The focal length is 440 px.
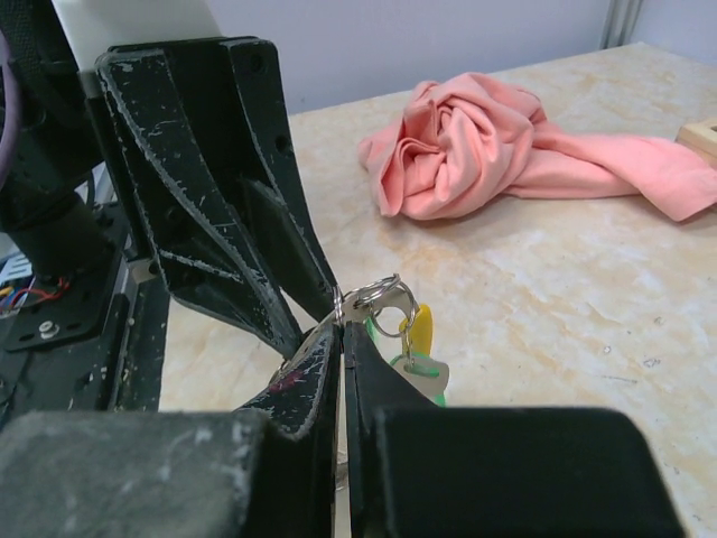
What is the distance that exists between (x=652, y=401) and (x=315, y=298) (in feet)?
0.697

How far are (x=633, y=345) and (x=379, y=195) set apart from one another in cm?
21.5

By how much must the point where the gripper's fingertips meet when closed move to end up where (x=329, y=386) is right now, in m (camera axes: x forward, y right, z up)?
(-0.055, -0.002, -0.004)

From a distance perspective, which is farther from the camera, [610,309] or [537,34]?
[537,34]

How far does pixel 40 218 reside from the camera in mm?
343

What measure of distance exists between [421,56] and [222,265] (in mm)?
607

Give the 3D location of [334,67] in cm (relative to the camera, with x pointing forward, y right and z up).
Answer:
(64.7, -3.5, 30.3)

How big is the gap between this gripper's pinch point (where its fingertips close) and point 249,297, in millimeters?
44

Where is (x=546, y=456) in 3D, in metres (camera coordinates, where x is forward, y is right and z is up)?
(0.033, 0.014, -0.014)

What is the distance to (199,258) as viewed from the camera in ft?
0.598

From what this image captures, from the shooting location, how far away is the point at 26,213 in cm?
32.7

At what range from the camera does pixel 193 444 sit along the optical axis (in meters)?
0.032

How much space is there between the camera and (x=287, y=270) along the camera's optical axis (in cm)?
18.5

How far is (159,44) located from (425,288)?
238 mm

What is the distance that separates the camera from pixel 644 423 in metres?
0.243

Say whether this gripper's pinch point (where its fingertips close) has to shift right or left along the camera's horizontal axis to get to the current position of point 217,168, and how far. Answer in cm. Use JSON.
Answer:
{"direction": "left", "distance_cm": 5.6}

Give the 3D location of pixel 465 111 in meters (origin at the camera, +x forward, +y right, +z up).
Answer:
(0.378, 0.093, 0.139)

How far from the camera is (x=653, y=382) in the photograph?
259 mm

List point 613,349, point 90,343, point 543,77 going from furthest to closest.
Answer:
point 543,77 → point 90,343 → point 613,349

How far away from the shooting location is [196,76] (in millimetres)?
169

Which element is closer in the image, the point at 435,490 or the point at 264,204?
the point at 435,490

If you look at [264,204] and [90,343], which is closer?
[264,204]

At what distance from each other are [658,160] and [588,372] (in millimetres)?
209

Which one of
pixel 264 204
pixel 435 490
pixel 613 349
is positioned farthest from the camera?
pixel 613 349

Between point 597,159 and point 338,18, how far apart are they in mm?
413

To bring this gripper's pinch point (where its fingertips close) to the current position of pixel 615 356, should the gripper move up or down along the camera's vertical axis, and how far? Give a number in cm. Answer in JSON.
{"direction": "down", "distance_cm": 3.3}

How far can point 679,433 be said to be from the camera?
0.776ft
